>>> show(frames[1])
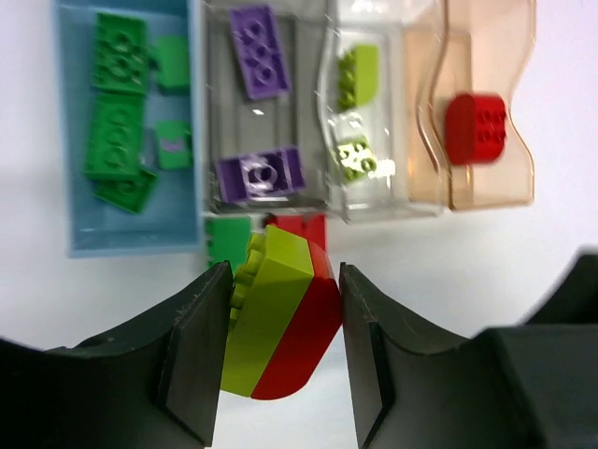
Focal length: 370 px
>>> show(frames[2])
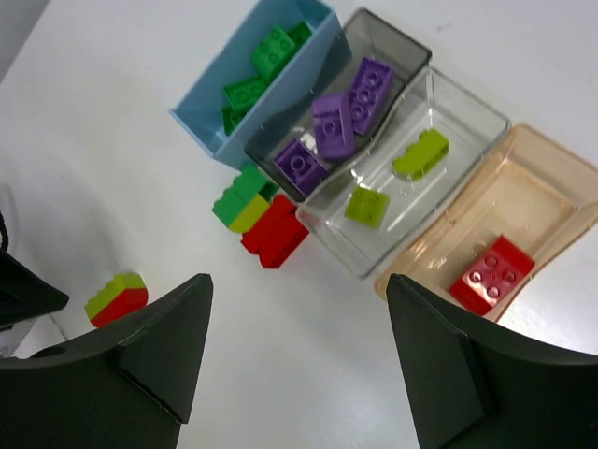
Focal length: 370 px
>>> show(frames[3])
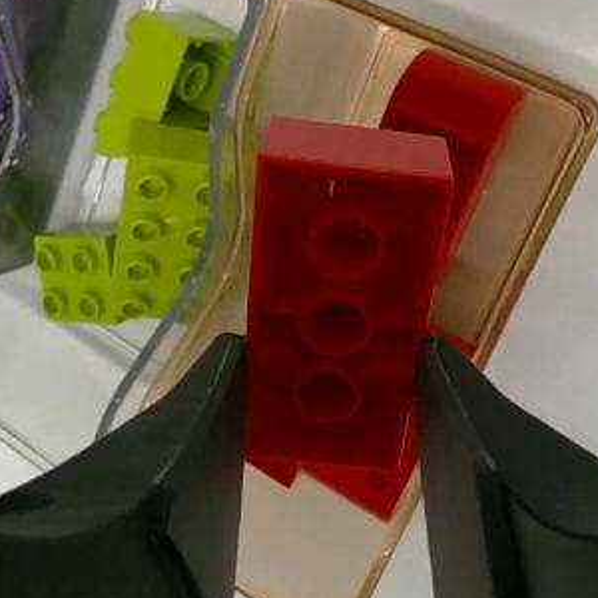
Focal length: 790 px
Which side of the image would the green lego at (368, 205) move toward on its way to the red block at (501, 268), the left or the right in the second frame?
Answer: right
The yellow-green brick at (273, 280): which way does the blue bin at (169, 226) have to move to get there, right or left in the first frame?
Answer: right
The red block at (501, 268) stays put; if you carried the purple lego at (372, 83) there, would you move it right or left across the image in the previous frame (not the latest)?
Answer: right
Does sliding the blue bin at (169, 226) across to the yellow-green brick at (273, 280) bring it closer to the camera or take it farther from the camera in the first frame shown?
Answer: closer
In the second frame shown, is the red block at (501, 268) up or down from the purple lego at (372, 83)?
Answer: down
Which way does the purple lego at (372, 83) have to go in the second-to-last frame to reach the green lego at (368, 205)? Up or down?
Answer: down
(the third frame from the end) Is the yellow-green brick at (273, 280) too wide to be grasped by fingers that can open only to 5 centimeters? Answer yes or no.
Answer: no
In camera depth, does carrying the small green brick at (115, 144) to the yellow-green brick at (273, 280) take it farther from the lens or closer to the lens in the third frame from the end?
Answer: closer
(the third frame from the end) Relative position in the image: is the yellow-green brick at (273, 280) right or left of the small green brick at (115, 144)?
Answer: right
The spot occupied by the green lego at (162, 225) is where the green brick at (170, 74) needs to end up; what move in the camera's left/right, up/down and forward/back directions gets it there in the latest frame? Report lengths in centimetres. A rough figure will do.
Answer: 0 centimeters left, then 4 centimeters down, then 0 centimeters forward
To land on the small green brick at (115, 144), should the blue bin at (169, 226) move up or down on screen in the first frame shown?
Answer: up
